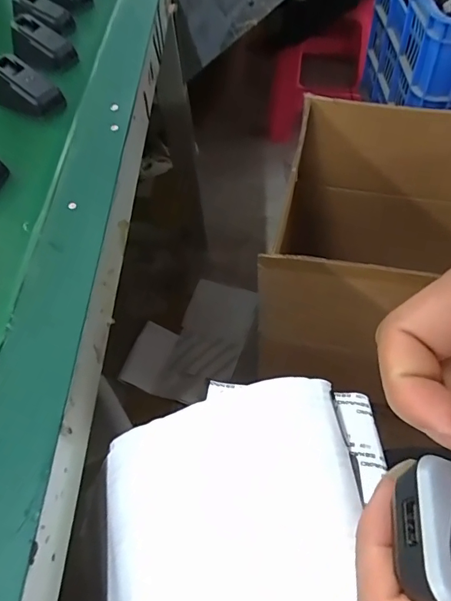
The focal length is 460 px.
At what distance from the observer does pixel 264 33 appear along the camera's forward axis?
4.736 feet

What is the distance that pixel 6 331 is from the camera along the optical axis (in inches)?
12.77

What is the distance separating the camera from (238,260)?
124.6 cm

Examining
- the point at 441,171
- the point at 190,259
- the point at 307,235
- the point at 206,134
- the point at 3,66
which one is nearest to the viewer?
the point at 3,66

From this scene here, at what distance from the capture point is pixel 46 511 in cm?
26.5

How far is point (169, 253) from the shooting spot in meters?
1.21

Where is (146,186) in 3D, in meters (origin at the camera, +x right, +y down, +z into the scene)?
(-0.253, -0.372, 1.504)

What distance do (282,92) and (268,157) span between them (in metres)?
0.27

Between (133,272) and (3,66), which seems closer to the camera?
(3,66)

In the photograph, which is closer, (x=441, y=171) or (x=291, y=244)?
(x=441, y=171)

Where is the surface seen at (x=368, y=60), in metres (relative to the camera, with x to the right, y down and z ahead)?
(0.307, -0.513, 0.967)

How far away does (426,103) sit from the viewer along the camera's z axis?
0.71 meters

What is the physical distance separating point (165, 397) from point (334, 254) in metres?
0.49

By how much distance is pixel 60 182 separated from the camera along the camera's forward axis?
0.41 meters

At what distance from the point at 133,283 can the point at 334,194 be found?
55.7cm

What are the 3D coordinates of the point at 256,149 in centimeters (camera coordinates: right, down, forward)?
(12.1, -56.9, 172.7)

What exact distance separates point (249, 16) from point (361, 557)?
0.85 meters

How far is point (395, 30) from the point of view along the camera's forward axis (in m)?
0.83

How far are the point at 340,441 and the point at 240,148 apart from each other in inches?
61.87

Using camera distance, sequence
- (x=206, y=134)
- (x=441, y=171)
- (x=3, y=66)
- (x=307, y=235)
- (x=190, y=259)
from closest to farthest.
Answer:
(x=3, y=66)
(x=441, y=171)
(x=307, y=235)
(x=190, y=259)
(x=206, y=134)

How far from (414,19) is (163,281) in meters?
0.78

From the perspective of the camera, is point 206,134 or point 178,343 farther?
point 206,134

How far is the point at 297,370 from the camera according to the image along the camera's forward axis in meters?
0.71
